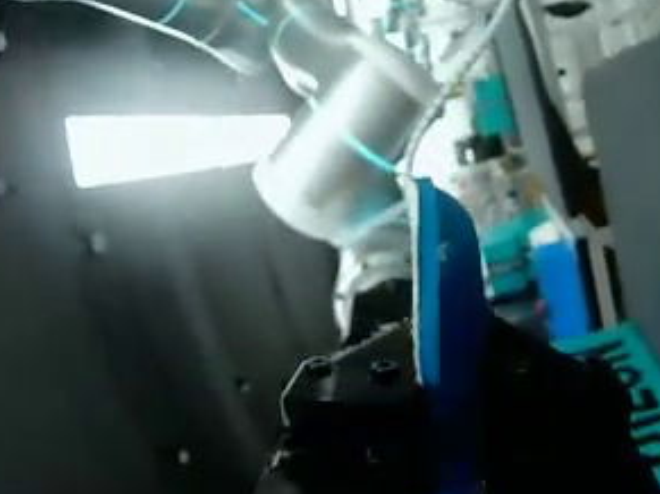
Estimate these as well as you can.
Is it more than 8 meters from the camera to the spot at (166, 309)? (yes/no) No.
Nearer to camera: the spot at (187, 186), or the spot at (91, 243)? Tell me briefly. Looks like the spot at (91, 243).
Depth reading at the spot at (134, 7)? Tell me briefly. It's 0.46 meters away.
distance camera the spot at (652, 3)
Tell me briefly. 1.39 meters, roughly.
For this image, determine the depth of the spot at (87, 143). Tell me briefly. The spot at (87, 143) sits about 1.91 meters away.
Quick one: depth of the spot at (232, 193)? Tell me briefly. It's about 3.94 meters away.
